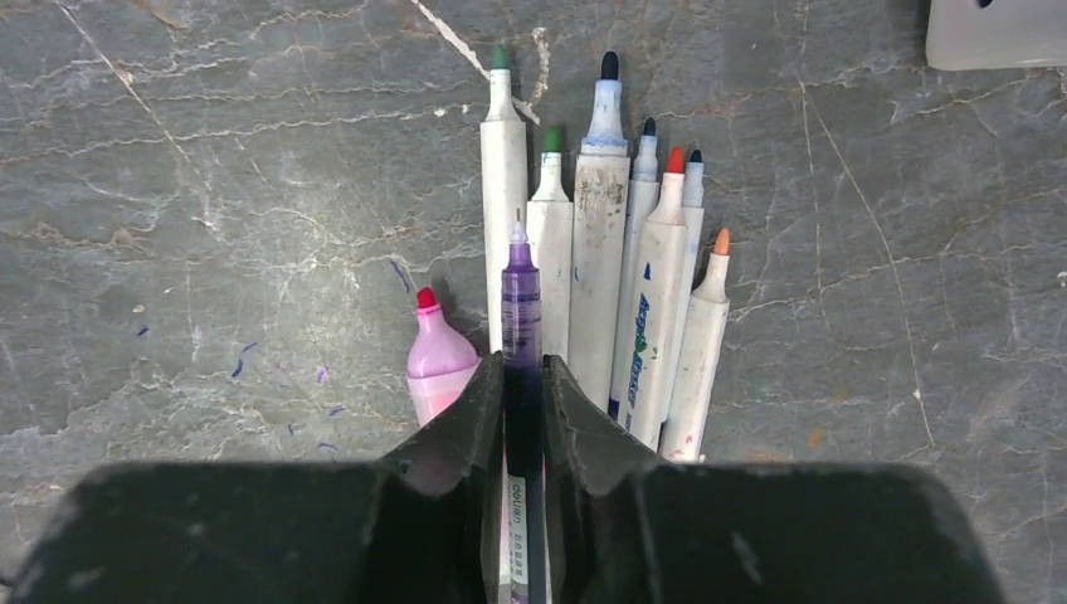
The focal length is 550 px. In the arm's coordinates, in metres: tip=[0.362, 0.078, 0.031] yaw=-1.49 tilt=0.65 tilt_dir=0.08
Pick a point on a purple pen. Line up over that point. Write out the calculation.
Purple pen: pixel (521, 296)
Spot straight below the gripper: (525, 340)
Offset right in the image ≈ 0.000 m
Offset up in the image ≈ 0.024 m
Image right, in the arm's axes = (cos(yaw), sin(yaw)) = (cos(-1.49), sin(-1.49)) = (0.081, -0.997)
Image up, in the arm's axes = (-sin(yaw), cos(yaw)) = (0.997, 0.081)
Move = offset right × image right + offset up × image up = 0.000 × (0.081, -0.997) + 0.024 × (0.997, 0.081) = (0.024, 0.002) m
Goal = tip + move = (0.362, 0.078) + (0.024, 0.002) = (0.386, 0.080) m
Length of the move = √(0.024² + 0.002²) = 0.024 m
Lined up before moving (within 0.02 m)? 0.024 ≥ 0.02, so no
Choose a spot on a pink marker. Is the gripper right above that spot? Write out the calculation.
Pink marker: pixel (438, 359)
Spot straight below the gripper: (525, 340)
Offset right in the image ≈ -0.025 m
Offset up in the image ≈ -0.002 m
Image right, in the arm's axes = (cos(yaw), sin(yaw)) = (cos(-1.49), sin(-1.49)) = (0.081, -0.997)
Image up, in the arm's axes = (-sin(yaw), cos(yaw)) = (0.997, 0.081)
Move = offset right × image right + offset up × image up = -0.025 × (0.081, -0.997) + (-0.002) × (0.997, 0.081) = (-0.004, 0.025) m
Goal = tip + move = (0.362, 0.078) + (-0.004, 0.025) = (0.358, 0.103) m
Length of the move = √((-0.004)² + 0.025²) = 0.025 m
Lined up (within 0.02 m)? 0.025 ≥ 0.02, so no
